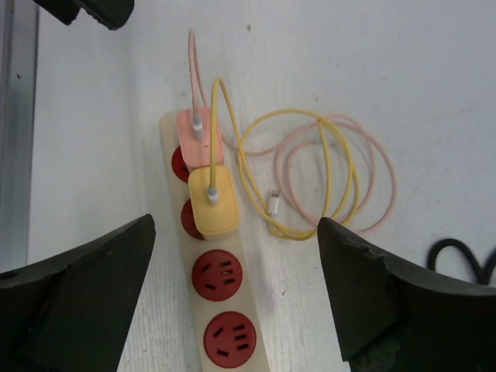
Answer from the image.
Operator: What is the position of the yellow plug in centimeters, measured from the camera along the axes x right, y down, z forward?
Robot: (-1.8, 1.8, 18.6)
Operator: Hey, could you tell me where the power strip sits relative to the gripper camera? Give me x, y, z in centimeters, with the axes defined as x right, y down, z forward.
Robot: (-1.4, 9.9, 21.2)
